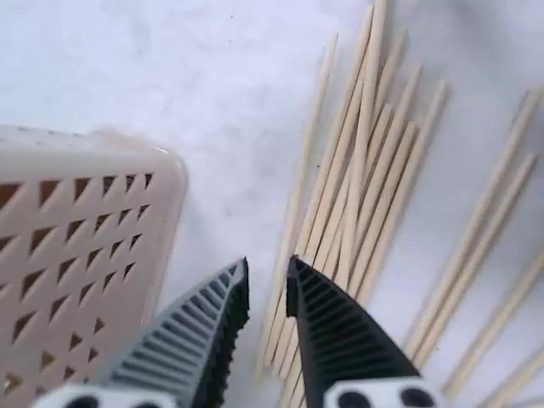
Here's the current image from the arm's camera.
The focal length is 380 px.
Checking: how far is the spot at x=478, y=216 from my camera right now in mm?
188 mm
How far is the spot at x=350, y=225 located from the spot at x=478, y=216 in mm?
61 mm
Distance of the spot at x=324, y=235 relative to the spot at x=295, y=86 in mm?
83 mm
